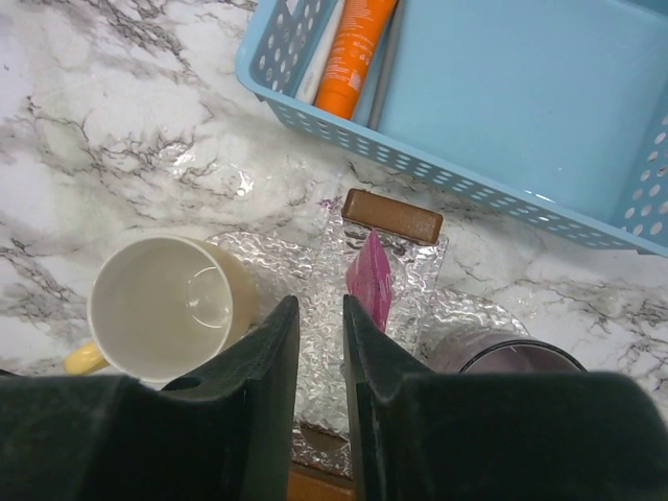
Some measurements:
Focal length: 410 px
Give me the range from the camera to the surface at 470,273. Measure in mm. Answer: 317mm.
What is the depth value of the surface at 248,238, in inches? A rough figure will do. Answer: 13in.
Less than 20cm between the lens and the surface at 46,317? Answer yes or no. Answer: No.
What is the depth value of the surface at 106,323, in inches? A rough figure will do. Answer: 9in.
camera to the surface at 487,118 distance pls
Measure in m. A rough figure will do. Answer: 0.32m.
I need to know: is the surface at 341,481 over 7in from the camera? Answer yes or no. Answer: Yes.
